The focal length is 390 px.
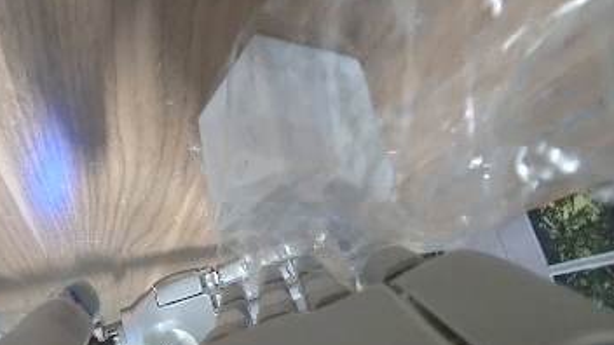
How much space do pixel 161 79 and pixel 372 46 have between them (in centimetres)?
8.2

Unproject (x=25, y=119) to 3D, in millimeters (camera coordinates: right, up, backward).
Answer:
(-114, 21, -141)

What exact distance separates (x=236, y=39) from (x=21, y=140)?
0.104 meters

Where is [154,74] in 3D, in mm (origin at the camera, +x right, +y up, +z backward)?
(-58, 35, -144)

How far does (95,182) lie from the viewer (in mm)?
202

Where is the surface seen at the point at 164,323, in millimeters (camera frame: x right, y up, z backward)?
(-135, -133, -342)

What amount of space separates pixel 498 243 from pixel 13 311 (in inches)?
28.58

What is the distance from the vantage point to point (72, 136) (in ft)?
0.527

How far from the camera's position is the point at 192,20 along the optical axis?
0.128 metres

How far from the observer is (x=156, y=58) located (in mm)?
137

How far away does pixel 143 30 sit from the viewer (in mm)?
125

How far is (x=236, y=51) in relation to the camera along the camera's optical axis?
0.469ft

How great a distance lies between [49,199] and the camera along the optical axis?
0.674 ft

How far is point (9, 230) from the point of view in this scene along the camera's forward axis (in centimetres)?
22.6

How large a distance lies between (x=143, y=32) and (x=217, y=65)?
31 millimetres

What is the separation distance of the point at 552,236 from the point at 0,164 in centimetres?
64.9

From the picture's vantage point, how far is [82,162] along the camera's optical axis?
7.19 inches

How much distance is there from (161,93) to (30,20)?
0.055 meters
